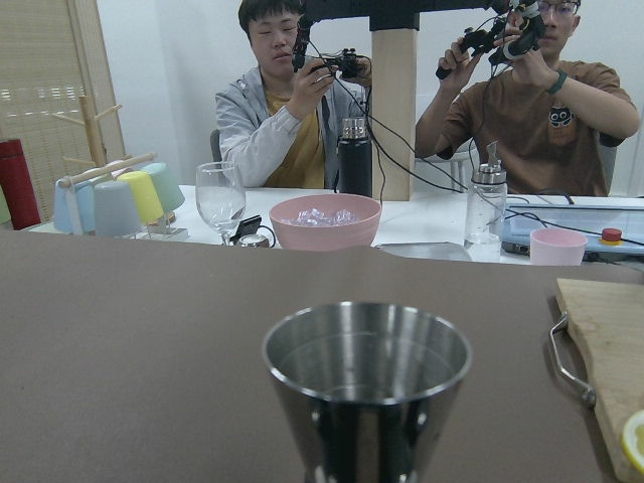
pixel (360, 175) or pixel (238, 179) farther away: pixel (360, 175)
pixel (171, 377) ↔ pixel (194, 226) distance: 70 centimetres
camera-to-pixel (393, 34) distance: 106 centimetres
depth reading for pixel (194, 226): 105 centimetres
